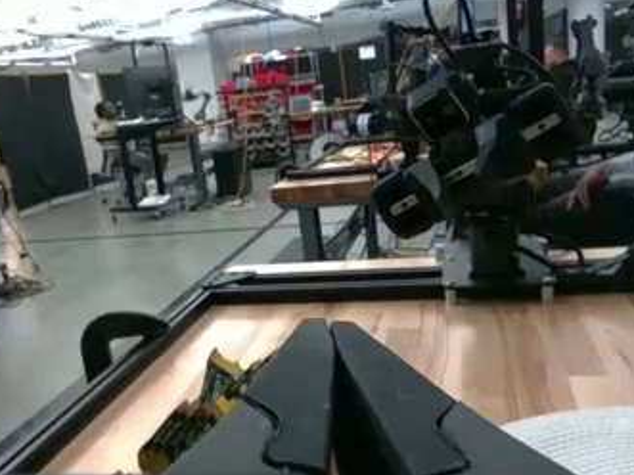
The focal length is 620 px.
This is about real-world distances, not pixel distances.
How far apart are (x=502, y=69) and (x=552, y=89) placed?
6.8 cm

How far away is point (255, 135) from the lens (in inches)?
194.97

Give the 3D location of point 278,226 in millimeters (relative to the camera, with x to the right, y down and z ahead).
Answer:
(-257, -68, 4072)

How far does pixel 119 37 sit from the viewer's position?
16.757ft

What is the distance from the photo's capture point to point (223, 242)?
414.7 centimetres

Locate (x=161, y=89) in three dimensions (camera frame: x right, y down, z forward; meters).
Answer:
(-1.251, -1.192, 4.938)

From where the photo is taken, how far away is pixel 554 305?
2.119 feet

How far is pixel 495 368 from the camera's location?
20.98 inches

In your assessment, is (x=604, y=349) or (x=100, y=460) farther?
(x=604, y=349)

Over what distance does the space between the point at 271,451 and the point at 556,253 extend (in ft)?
2.463

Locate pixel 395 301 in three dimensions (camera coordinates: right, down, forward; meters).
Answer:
(0.088, 0.073, 0.711)

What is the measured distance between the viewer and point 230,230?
4.340 metres

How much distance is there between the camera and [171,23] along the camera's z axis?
517.4 centimetres

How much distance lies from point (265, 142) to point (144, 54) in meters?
1.345

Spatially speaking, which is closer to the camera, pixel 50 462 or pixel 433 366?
pixel 50 462

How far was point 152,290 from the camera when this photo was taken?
135.23 inches

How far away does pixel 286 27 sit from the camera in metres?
5.211

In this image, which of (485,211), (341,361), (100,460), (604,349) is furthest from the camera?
(485,211)

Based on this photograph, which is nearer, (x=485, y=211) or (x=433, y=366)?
(x=433, y=366)

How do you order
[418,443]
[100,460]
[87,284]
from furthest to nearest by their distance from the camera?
[87,284] > [100,460] > [418,443]

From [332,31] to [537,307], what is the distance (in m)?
4.880

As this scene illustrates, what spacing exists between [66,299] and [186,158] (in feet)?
6.854

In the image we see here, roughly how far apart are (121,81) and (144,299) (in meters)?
2.240
